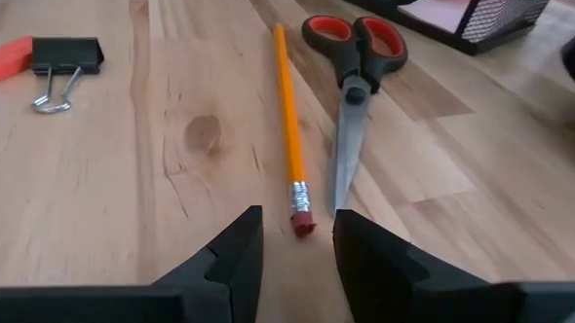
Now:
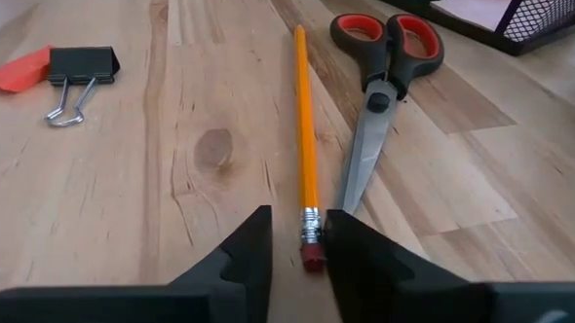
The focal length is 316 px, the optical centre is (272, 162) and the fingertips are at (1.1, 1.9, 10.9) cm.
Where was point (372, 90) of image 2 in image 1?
[349, 85]
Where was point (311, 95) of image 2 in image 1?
[292, 87]
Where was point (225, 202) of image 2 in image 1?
[216, 180]
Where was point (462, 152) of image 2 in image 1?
[429, 136]
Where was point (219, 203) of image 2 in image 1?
[211, 181]
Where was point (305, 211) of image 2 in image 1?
[294, 185]
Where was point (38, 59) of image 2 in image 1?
[20, 48]
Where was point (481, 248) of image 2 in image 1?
[447, 214]
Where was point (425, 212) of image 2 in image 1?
[398, 185]
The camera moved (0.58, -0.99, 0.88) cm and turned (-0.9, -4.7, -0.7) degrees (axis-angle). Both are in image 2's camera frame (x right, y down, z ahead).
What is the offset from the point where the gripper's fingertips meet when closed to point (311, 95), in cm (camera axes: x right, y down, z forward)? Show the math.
Match in image 1: (292, 87)
Lens distortion: small
Corrected for the turn = (292, 87) rotated by (0.9, 4.7, 0.7) degrees = (319, 81)
Parallax in y = 81 - 95 = -14 px
Pixels from centre = 81 - 162 = -81 px
Depth = (focal length * move down - pixels from centre * move ahead) / parallax = (316 * (-0.99) - (-81) * 0.88) / (-14) = (-312.84 - (-71.28)) / (-14) = -241.56 / (-14) = 17.3 cm
Right of the camera = (x - centre x) * depth / focal length = (311 - 272) * 17.3 / 316 = 2.1 cm
Down from the camera = (y - centre y) * depth / focal length = (95 - 162) * 17.3 / 316 = -3.7 cm
From the fingertips = (right, down, depth) - fingertips = (2.1, -3.7, 17.3) - (1.1, 1.9, 10.9) = (1.0, -5.6, 6.4) cm
Would the fingertips close on that exact spot? no
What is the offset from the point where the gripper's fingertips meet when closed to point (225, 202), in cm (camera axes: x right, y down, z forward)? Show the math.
Match in image 1: (216, 180)
Lens distortion: small
Corrected for the turn = (216, 180) rotated by (0.9, 4.7, 0.7) degrees = (242, 174)
Parallax in y = 174 - 202 = -28 px
Pixels from centre = 174 - 162 = 12 px
Depth = (focal length * move down - pixels from centre * move ahead) / parallax = (316 * (-0.99) - 12 * 0.88) / (-28) = (-312.84 - 10.56) / (-28) = -323.4 / (-28) = 11.5 cm
Right of the camera = (x - centre x) * depth / focal length = (225 - 272) * 11.5 / 316 = -1.7 cm
Down from the camera = (y - centre y) * depth / focal length = (202 - 162) * 11.5 / 316 = 1.5 cm
From the fingertips = (right, down, depth) - fingertips = (-1.7, 1.5, 11.5) - (1.1, 1.9, 10.9) = (-2.8, -0.4, 0.6) cm
Would the fingertips close on that exact spot? maybe
